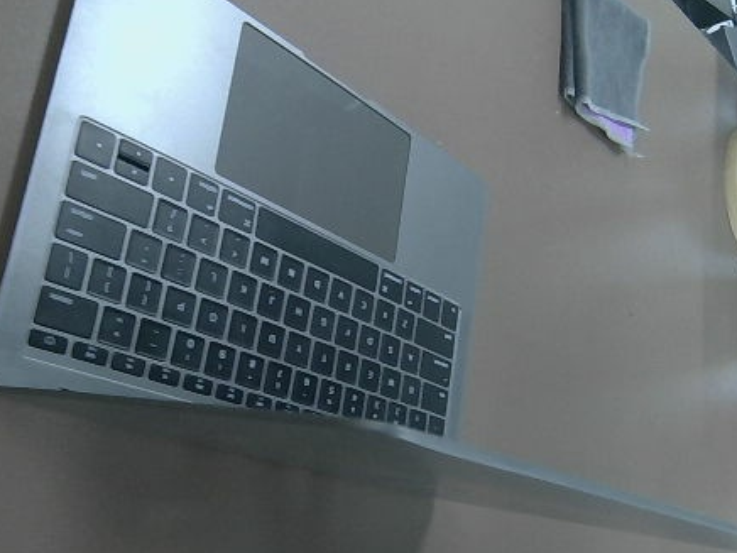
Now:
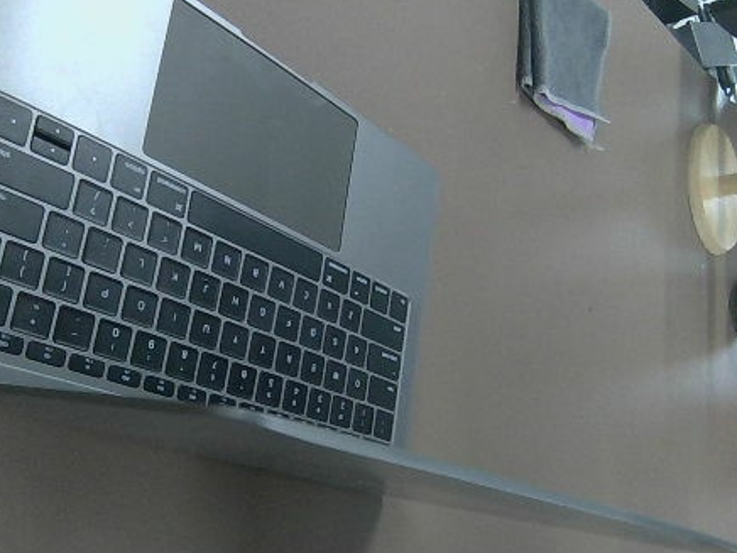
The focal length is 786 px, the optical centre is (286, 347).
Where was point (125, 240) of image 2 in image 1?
[199, 256]
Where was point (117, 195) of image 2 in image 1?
[192, 213]
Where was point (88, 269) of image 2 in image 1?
[166, 284]
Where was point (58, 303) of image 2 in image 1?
[139, 316]
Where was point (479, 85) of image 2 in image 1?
[523, 97]
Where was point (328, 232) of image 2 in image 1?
[384, 244]
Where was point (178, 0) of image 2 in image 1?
[246, 26]
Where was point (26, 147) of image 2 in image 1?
[110, 170]
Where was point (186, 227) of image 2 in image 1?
[254, 242]
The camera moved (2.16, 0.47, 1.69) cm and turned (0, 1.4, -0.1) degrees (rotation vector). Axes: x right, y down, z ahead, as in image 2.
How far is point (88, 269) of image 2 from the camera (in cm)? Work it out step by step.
In image 1: (166, 284)
Lens distortion: small
Corrected for the turn = (166, 284) rotated by (0, -1.4, 0.1) degrees = (146, 284)
Shift in x = 146 − 88 = 58 px
Pixels from centre = 146 − 286 = -140 px
Depth = (focal length × move right − pixels from centre × move ahead) ÷ shift = (786 × 2.16 − (-140) × 1.69) ÷ 58 = (1697.76 − (-236.6)) ÷ 58 = 1934.36 ÷ 58 = 33.4 cm
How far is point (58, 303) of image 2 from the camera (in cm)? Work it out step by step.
In image 1: (139, 316)
Lens distortion: small
Corrected for the turn = (139, 316) rotated by (0, -1.4, 0.1) degrees = (119, 316)
Shift in x = 119 − 58 = 61 px
Pixels from centre = 119 − 286 = -167 px
Depth = (focal length × move right − pixels from centre × move ahead) ÷ shift = (786 × 2.16 − (-167) × 1.69) ÷ 61 = (1697.76 − (-282.23)) ÷ 61 = 1979.99 ÷ 61 = 32.5 cm
